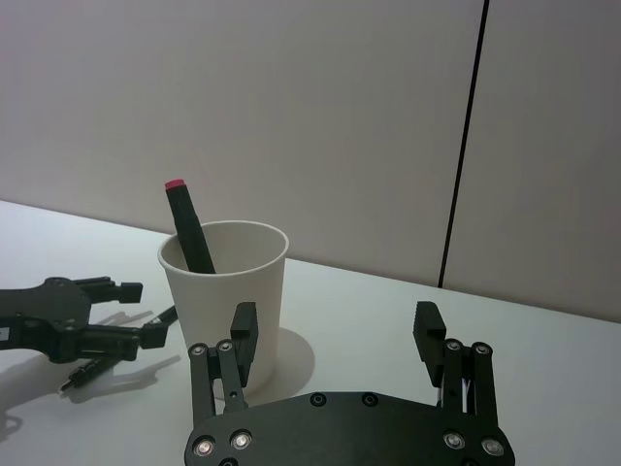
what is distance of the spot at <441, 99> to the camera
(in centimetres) 36.0
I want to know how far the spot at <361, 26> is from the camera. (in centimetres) 36.1
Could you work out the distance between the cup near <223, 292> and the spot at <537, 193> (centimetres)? 30.6
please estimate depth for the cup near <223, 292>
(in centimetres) 22.9
